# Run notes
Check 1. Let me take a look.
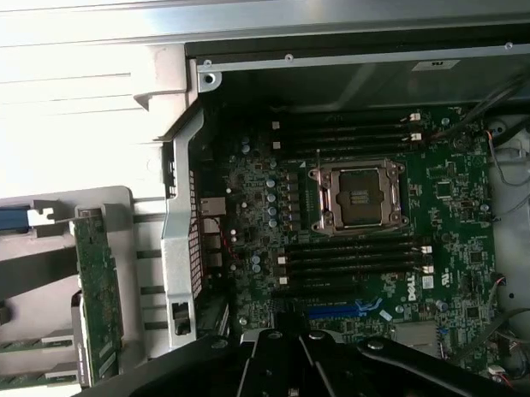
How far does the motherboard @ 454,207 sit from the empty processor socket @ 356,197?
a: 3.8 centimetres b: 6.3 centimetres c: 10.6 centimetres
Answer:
c
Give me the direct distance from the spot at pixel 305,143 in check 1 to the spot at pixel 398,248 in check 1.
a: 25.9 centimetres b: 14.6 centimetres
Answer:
b
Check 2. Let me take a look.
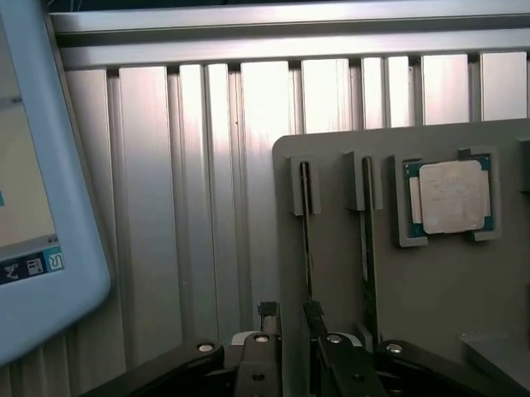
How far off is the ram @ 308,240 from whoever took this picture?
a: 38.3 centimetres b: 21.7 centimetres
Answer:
b
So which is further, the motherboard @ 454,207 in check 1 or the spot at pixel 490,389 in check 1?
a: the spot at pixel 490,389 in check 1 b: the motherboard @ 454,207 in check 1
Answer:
b
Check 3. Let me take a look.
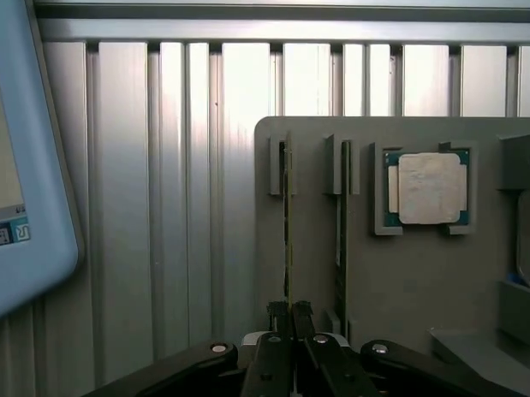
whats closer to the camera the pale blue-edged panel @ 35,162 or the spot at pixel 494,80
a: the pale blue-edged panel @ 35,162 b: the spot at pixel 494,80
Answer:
a
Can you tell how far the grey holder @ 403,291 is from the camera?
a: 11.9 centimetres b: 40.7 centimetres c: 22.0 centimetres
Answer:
c
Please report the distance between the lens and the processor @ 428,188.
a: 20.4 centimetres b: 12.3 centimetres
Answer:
a
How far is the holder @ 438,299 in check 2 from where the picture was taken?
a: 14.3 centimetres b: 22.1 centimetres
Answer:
b
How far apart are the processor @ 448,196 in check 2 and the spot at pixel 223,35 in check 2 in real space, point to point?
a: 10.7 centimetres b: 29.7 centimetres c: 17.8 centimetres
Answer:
c
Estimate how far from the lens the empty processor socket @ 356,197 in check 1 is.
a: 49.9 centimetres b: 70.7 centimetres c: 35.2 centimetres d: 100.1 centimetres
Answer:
c
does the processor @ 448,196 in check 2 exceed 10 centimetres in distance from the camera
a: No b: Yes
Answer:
b
